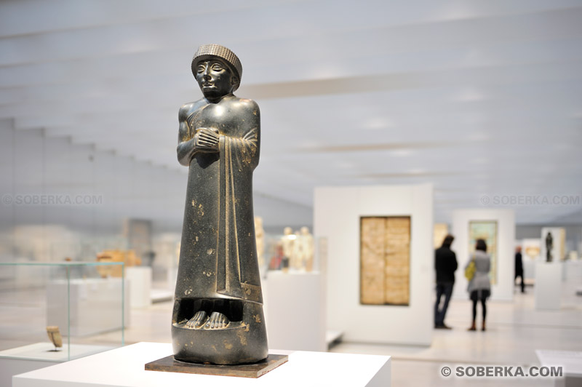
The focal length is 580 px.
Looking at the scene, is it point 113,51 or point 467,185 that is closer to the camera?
point 113,51

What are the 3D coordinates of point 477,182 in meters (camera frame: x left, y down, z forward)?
(-6.96, -0.39, 21.52)

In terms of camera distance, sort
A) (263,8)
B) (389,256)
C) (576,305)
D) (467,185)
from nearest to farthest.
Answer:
(263,8) < (389,256) < (576,305) < (467,185)

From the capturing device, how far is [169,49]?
25.7 ft

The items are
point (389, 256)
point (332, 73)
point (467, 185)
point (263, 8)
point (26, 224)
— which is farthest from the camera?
point (467, 185)

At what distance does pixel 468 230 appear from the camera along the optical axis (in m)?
19.0

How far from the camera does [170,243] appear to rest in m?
20.4

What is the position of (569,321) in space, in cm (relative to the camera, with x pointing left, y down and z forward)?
(-625, 288, 1296)

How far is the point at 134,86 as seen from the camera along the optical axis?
9.49 metres

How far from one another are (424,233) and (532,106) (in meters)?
3.02

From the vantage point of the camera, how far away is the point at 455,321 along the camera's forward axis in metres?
12.7

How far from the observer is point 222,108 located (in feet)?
10.3

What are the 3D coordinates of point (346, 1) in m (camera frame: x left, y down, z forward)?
(-0.59, -2.04, 6.11)

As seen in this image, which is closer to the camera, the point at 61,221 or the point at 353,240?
the point at 353,240

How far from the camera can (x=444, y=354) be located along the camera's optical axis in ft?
28.5

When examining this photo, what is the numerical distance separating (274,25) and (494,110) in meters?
5.65

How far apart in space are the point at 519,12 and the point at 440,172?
13.6 metres

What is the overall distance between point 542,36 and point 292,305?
4.54m

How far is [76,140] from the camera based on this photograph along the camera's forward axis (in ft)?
49.8

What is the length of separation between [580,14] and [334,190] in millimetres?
5079

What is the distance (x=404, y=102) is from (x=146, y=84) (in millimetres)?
4450

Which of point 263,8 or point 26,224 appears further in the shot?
point 26,224

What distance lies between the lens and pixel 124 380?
2693mm
